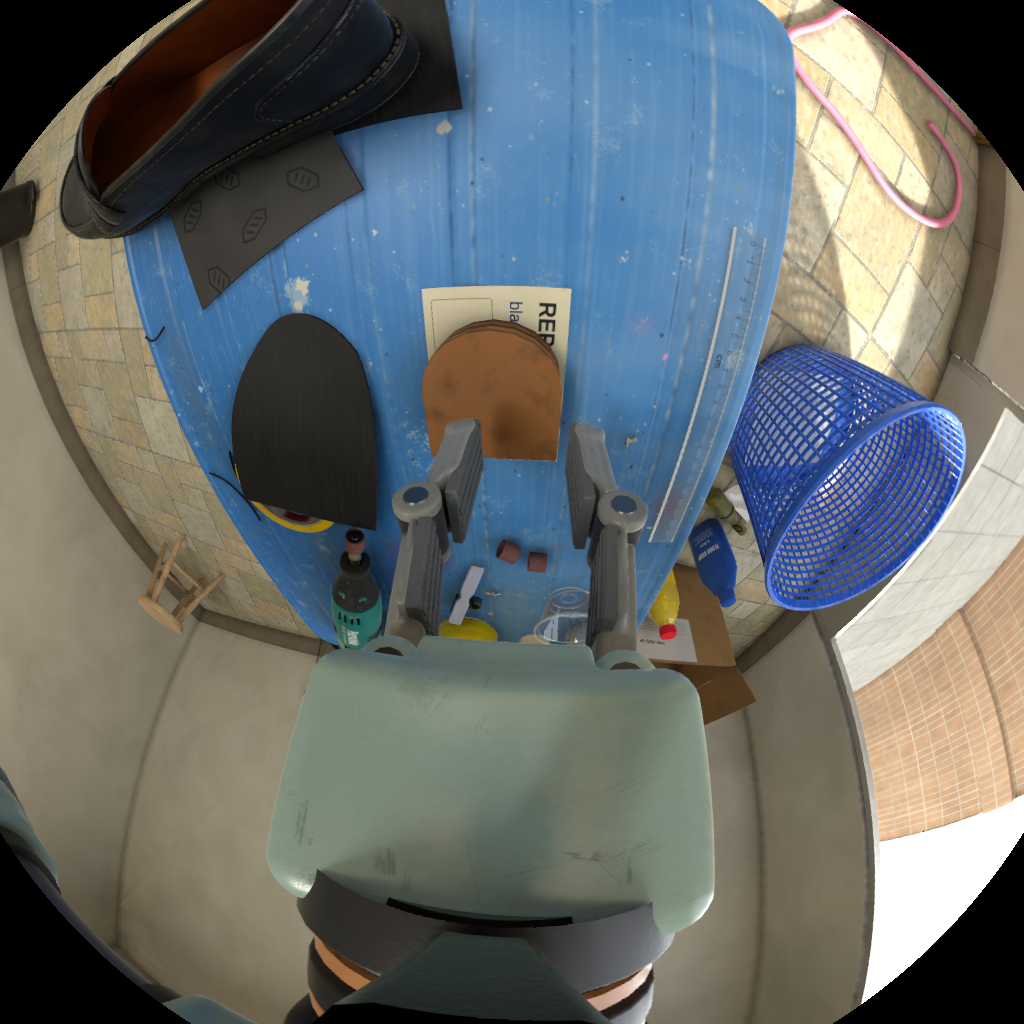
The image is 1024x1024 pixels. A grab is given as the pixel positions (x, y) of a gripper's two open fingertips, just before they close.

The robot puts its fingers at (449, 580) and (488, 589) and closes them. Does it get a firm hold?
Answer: Yes

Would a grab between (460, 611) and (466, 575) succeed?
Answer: No

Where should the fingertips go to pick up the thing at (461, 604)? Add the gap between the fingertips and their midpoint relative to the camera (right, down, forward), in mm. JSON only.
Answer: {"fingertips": [[430, 590], [497, 598]], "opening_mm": 60, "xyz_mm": [-43, 73, 313]}

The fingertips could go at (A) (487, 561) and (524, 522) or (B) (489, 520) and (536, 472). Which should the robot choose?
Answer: A

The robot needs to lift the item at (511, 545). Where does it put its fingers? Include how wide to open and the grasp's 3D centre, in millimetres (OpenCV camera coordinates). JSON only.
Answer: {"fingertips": [[488, 563], [526, 521]], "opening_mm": 56, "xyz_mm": [-4, 23, 263]}

